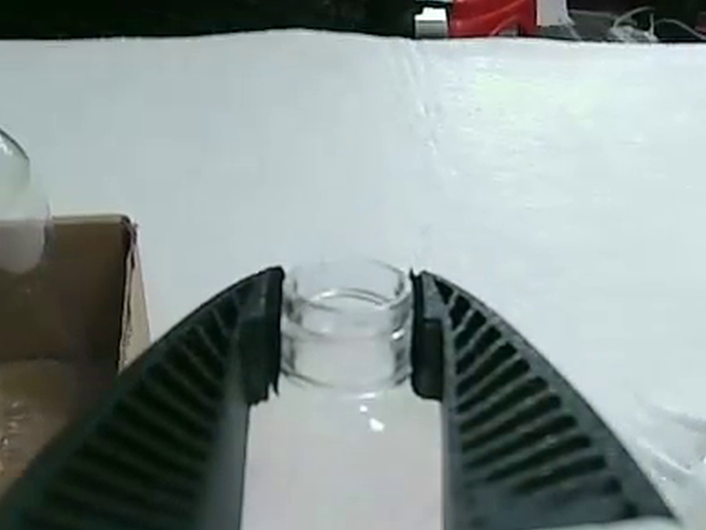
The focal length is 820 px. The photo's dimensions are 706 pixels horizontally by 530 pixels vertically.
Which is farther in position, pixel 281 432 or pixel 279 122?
pixel 279 122

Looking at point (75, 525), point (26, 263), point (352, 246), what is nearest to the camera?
point (75, 525)

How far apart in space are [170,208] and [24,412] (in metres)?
0.137

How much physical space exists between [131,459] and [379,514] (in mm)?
154

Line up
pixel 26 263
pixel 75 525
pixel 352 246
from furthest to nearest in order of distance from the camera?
pixel 352 246, pixel 26 263, pixel 75 525

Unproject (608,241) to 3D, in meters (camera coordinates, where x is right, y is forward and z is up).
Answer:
(0.112, 0.354, 0.010)

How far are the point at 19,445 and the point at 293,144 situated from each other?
20.9cm

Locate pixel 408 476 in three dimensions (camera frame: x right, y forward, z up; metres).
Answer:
(0.017, 0.249, -0.063)

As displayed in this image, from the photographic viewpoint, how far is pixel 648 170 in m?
0.405

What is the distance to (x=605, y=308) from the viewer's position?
316mm

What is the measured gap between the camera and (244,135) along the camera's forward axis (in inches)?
16.20

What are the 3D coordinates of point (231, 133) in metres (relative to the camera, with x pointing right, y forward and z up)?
(-0.061, 0.412, 0.066)

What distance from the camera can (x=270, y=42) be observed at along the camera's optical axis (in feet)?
1.626

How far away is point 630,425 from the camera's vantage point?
0.885 ft

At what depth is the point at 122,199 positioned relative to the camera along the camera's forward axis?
1.189 feet

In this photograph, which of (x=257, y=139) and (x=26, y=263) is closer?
(x=26, y=263)

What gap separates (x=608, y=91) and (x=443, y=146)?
126mm

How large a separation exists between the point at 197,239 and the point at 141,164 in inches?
2.65

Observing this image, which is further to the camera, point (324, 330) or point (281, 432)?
point (281, 432)

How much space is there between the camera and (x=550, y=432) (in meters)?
0.101

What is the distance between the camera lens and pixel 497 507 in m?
0.090

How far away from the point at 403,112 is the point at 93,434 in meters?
0.359

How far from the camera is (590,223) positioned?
36.4 centimetres
